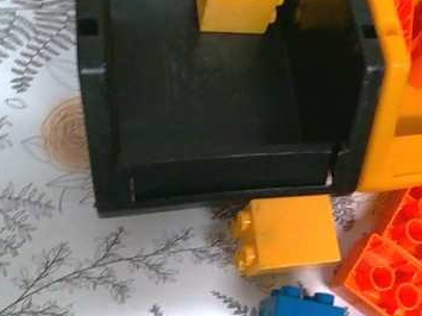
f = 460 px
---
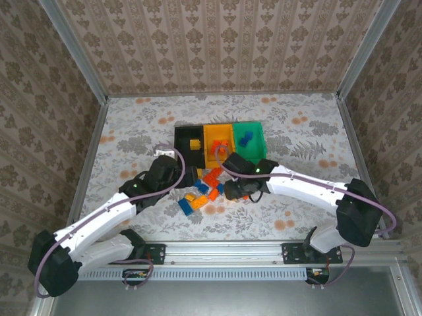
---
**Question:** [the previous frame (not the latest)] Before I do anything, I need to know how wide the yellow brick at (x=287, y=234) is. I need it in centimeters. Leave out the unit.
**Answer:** 3.2

